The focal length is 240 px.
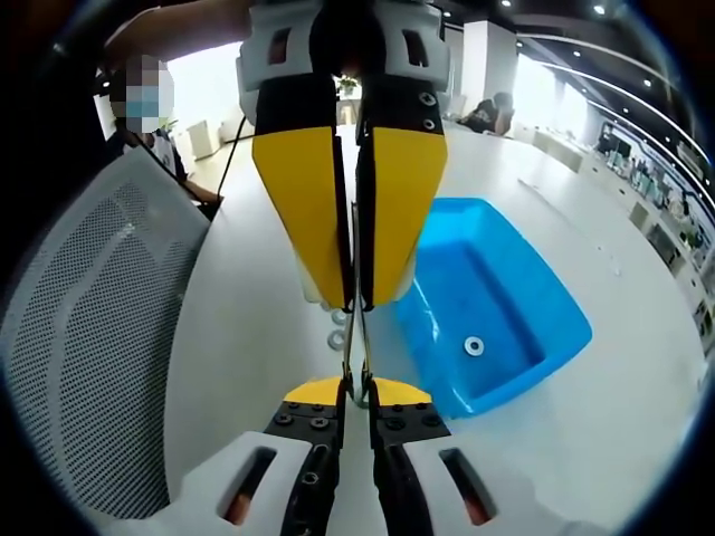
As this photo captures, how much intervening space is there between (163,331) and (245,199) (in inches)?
8.69

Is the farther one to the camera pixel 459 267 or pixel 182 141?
pixel 182 141

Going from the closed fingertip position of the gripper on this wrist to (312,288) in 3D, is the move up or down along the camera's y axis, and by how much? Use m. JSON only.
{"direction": "up", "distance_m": 0.058}

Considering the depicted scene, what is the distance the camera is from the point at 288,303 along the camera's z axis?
0.183 meters

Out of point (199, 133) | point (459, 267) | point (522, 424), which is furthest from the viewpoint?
point (199, 133)

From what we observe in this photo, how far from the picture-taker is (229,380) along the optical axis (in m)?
0.135

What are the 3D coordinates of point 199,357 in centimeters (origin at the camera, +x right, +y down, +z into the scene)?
(-12.4, 6.6, 14.3)

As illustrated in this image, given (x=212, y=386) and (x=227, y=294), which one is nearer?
(x=212, y=386)

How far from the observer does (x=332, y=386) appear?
9.3cm

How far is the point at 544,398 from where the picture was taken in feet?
0.384

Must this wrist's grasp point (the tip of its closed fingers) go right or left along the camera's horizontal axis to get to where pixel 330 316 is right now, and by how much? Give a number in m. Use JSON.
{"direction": "left", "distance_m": 0.026}

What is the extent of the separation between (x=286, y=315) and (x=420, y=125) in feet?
0.523

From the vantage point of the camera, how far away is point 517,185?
0.371 metres

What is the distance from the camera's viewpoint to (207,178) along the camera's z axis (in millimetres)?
2264

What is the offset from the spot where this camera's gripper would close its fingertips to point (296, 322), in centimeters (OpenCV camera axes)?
(-5.1, -2.5, 4.5)

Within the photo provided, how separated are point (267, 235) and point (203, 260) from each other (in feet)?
0.260

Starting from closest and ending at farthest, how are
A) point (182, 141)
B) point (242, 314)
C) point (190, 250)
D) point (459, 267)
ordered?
point (242, 314) → point (459, 267) → point (190, 250) → point (182, 141)

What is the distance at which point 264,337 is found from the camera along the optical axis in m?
0.160

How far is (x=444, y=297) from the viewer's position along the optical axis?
184 millimetres

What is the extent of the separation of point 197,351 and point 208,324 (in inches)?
1.03

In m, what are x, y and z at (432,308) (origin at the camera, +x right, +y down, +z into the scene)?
(0.057, 0.028, 0.176)

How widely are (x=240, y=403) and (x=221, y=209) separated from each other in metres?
0.277

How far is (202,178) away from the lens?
2.280m

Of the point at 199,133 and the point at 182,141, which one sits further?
the point at 199,133

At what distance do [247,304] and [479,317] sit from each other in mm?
190

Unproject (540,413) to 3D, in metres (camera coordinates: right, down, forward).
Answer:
(0.130, 0.102, 0.109)

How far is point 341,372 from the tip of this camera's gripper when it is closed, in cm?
2.5
